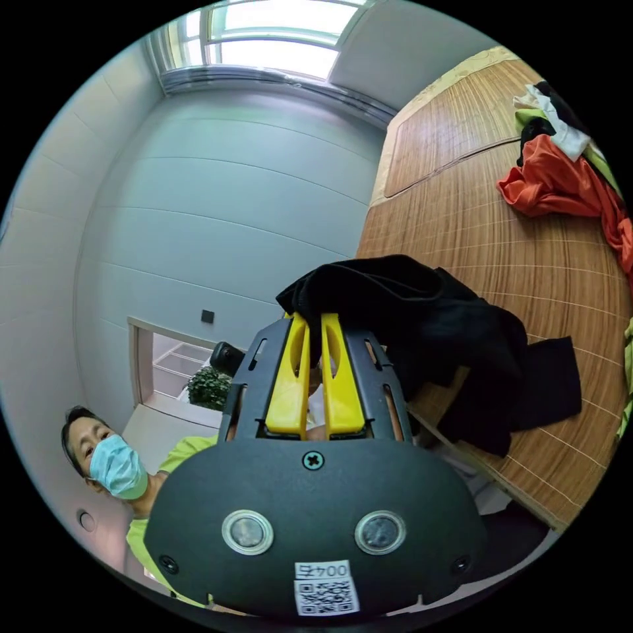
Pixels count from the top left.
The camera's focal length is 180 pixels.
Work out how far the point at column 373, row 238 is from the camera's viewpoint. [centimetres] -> 90.4 cm
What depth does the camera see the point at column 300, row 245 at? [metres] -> 1.920 m
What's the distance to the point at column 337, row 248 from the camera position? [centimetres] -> 198.9 cm
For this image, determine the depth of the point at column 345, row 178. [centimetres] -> 183.8 cm
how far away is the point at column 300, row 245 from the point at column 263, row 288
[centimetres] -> 62.4 cm
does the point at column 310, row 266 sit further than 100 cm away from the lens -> yes
